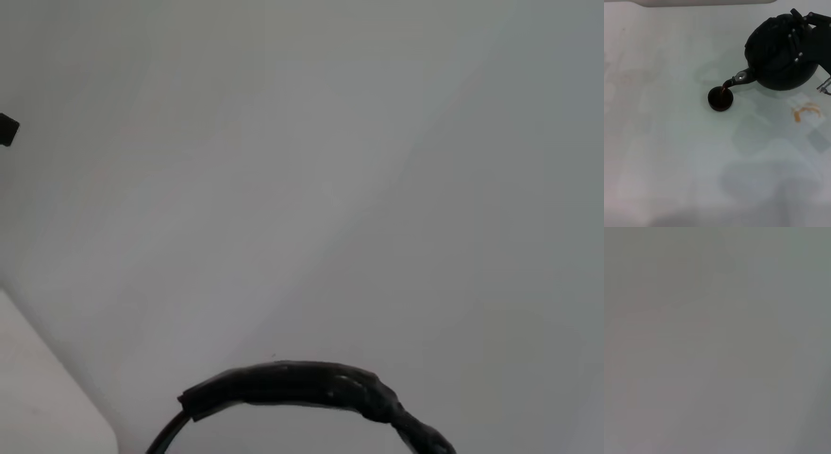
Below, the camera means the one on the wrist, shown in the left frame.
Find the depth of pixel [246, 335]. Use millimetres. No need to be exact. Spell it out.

Four hundred eighty-five millimetres

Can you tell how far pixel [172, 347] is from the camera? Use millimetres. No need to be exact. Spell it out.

Five hundred nineteen millimetres

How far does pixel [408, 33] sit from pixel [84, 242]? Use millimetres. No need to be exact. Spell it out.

Three hundred eighty-five millimetres

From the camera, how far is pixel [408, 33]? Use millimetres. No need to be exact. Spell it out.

Five hundred two millimetres

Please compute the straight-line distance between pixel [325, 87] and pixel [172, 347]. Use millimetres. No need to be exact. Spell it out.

Two hundred seventy-four millimetres

